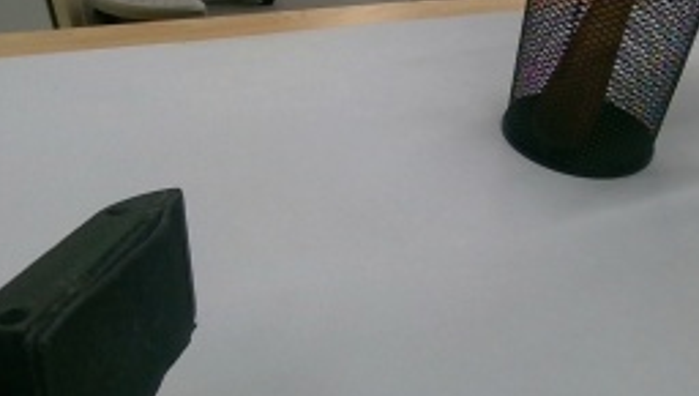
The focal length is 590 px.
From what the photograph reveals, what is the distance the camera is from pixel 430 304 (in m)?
0.223

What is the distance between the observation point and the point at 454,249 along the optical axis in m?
0.247

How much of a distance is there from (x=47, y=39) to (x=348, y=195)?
309 mm

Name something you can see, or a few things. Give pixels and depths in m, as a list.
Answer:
- handle (585, 61): 0.261 m

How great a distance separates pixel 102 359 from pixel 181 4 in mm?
1942

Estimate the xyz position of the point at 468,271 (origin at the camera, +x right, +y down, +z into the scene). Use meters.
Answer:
(0.048, 0.029, 0.236)

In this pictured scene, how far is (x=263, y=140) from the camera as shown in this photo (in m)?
0.311

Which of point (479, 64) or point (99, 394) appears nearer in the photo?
point (99, 394)

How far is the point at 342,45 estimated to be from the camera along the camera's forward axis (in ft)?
1.360

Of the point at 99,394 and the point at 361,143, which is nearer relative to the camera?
the point at 99,394

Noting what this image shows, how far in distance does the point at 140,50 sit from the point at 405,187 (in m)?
0.221

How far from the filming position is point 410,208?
0.269 meters

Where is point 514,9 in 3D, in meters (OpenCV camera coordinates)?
(0.158, -0.180, 0.550)

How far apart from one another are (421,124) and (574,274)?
129 millimetres

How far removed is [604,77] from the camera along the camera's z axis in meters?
0.263

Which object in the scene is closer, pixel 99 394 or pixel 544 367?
pixel 99 394

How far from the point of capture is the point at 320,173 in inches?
11.40

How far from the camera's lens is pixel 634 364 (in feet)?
0.658
